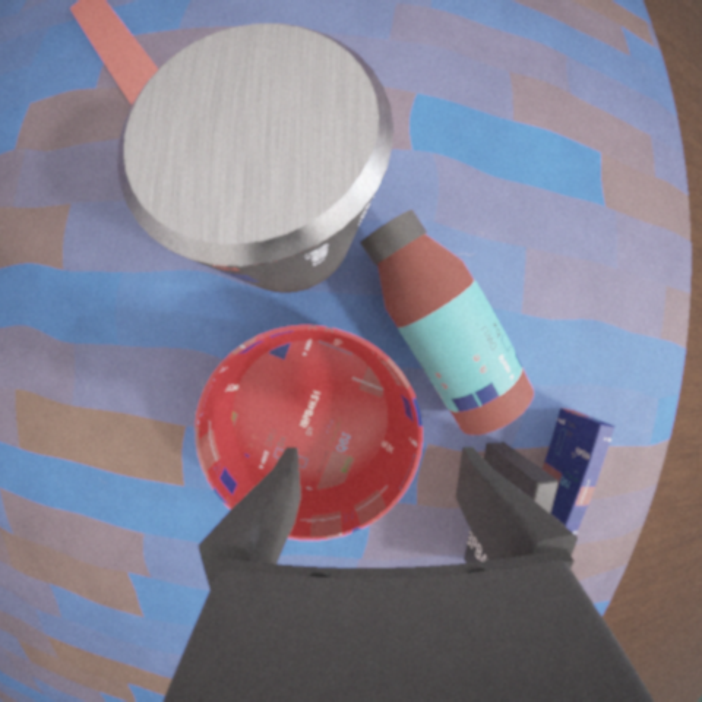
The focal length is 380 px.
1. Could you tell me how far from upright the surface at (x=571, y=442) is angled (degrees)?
about 0 deg
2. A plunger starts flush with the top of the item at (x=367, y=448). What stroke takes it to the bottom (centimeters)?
about 4 cm
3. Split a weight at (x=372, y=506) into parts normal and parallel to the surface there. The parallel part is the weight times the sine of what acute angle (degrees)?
about 86 deg
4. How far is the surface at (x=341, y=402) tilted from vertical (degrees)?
about 90 deg
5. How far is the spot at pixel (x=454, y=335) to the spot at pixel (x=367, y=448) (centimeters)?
about 8 cm
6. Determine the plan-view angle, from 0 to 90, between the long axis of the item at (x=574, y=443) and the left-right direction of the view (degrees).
about 78 deg
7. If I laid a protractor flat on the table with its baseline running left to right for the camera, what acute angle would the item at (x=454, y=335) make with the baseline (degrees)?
about 57 deg
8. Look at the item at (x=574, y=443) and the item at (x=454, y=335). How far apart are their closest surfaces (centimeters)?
about 5 cm
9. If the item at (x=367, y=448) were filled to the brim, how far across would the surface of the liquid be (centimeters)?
about 10 cm
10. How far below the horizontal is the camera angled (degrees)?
about 82 deg
